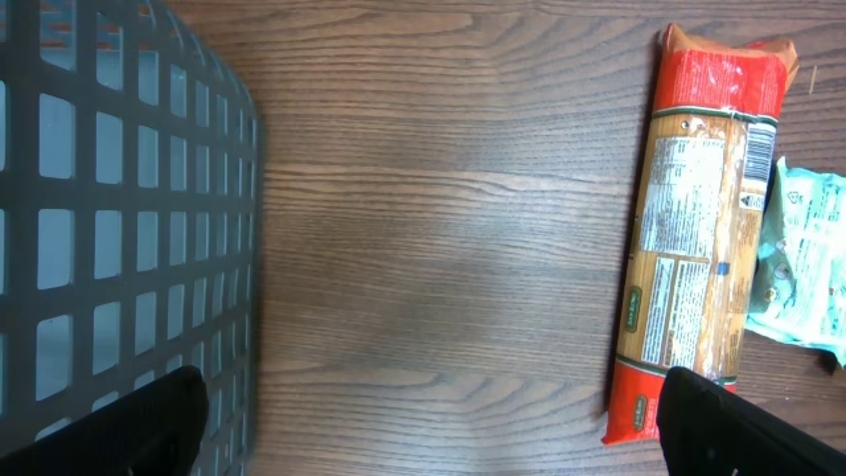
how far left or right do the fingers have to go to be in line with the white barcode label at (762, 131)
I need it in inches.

9.0 in to the right.

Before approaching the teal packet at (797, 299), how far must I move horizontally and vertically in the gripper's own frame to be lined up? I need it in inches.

10.1 in to the right, 3.7 in down.

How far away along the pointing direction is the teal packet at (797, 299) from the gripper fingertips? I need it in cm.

~17.4 cm.

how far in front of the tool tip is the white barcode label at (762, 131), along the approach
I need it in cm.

~22.1 cm.

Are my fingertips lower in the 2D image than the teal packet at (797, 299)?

Yes.

